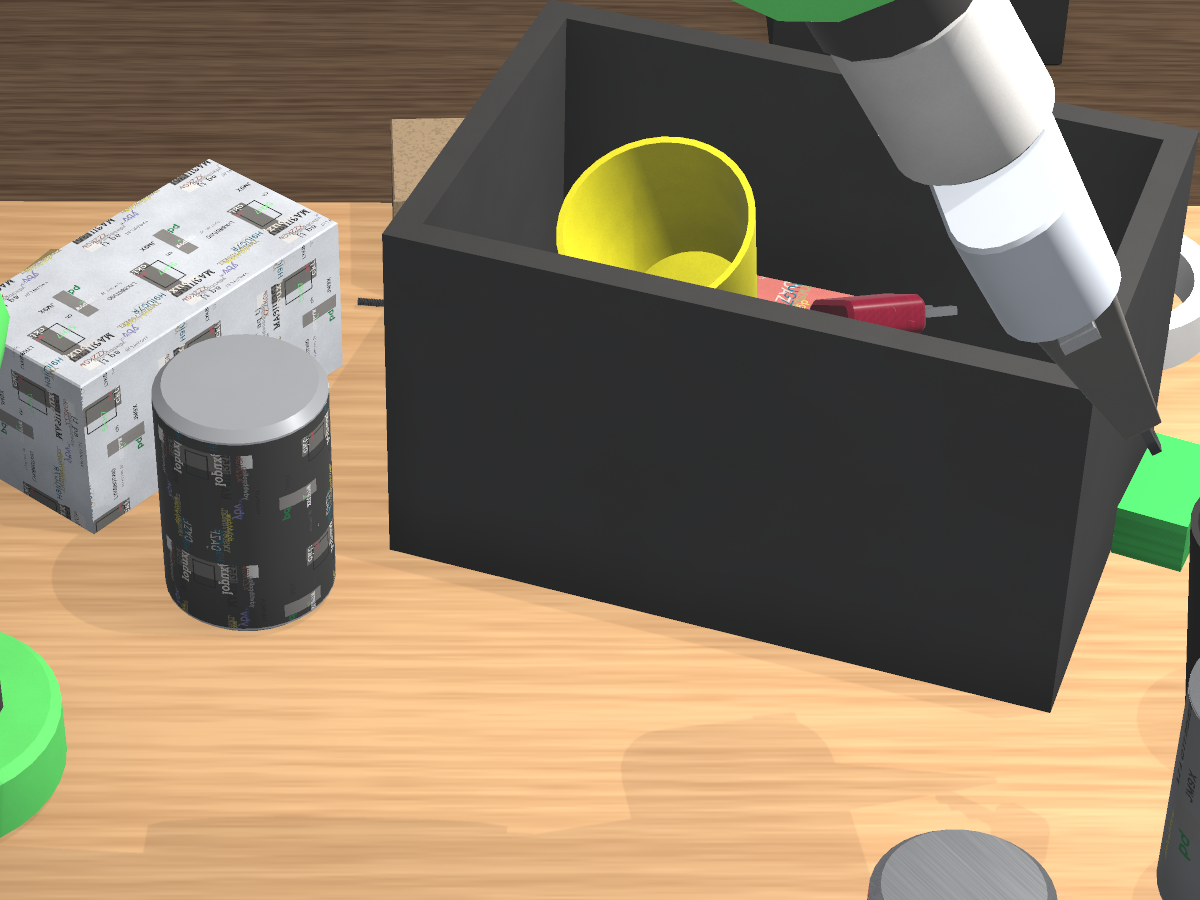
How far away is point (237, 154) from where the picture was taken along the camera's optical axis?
286.2 cm

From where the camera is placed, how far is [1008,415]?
4.467 ft

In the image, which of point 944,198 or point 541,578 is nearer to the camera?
point 944,198

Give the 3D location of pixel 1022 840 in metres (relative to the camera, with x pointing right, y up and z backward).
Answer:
(0.171, -0.158, -1.387)

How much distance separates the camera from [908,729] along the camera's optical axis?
1.437 metres

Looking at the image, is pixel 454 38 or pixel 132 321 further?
pixel 454 38

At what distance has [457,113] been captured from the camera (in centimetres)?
291.8

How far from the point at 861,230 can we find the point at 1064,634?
0.769ft

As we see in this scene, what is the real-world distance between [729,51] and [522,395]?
0.201 m

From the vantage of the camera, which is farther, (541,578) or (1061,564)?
(541,578)

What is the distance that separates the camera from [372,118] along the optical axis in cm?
290.9

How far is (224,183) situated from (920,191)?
1.060 ft

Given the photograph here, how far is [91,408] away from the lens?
1.486 m

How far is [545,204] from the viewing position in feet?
5.205

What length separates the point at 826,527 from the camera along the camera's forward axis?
4.685 ft

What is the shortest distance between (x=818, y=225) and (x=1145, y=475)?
0.615 ft

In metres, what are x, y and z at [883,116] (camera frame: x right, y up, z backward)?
(0.095, 0.112, -1.151)
